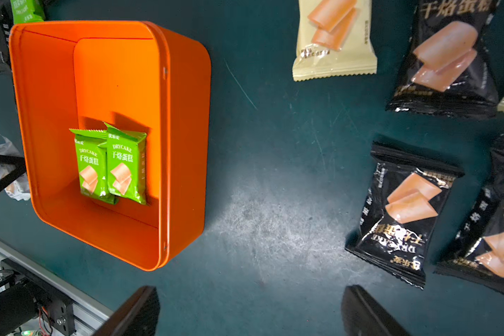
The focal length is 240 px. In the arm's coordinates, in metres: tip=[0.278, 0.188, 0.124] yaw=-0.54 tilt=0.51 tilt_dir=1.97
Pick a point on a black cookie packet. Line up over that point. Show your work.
Black cookie packet: pixel (412, 182)
Where the gripper would land: (305, 210)
Gap right in the image: about 0.068 m
Gap up in the image: about 0.033 m
Image right, in the arm's axes = (cos(yaw), sin(yaw)) = (cos(-0.54), sin(-0.54)) = (0.858, -0.514)
Image up, in the arm's axes = (-sin(yaw), cos(yaw)) = (0.514, 0.858)
Move = gap right * image right + gap up * image up = 0.068 * (0.858, -0.514) + 0.033 * (0.514, 0.858) = (0.075, -0.007) m
Goal = tip + move = (0.278, 0.188) + (0.075, -0.007) = (0.353, 0.181) m
Distance to move = sqrt(0.075^2 + (-0.007)^2) = 0.075 m
Lined up before the move (within 0.02 m)? 0.075 >= 0.02, so no
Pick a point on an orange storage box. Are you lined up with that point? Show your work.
Orange storage box: pixel (123, 73)
Where the gripper would land: (305, 210)
Gap right in the image: about -0.195 m
Gap up in the image: about 0.117 m
Image right, in the arm's axes = (cos(yaw), sin(yaw)) = (cos(-0.54), sin(-0.54)) = (0.858, -0.514)
Image up, in the arm's axes = (-sin(yaw), cos(yaw)) = (0.514, 0.858)
Move = gap right * image right + gap up * image up = -0.195 * (0.858, -0.514) + 0.117 * (0.514, 0.858) = (-0.107, 0.201) m
Goal = tip + move = (0.278, 0.188) + (-0.107, 0.201) = (0.171, 0.389) m
Distance to move = sqrt((-0.107)^2 + 0.201^2) = 0.228 m
Lined up (within 0.02 m)? 0.228 >= 0.02, so no
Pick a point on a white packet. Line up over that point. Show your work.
White packet: pixel (20, 191)
Where the gripper would land: (305, 210)
Gap right in the image: about -0.376 m
Gap up in the image: about -0.018 m (measured parallel to the ground, though from here the point appears above the landing spot)
Image right, in the arm's axes = (cos(yaw), sin(yaw)) = (cos(-0.54), sin(-0.54)) = (0.858, -0.514)
Image up, in the arm's axes = (-sin(yaw), cos(yaw)) = (0.514, 0.858)
Move = gap right * image right + gap up * image up = -0.376 * (0.858, -0.514) + (-0.018) * (0.514, 0.858) = (-0.332, 0.178) m
Goal = tip + move = (0.278, 0.188) + (-0.332, 0.178) = (-0.054, 0.366) m
Distance to move = sqrt((-0.332)^2 + 0.178^2) = 0.377 m
Lined up before the move (within 0.02 m)? 0.377 >= 0.02, so no
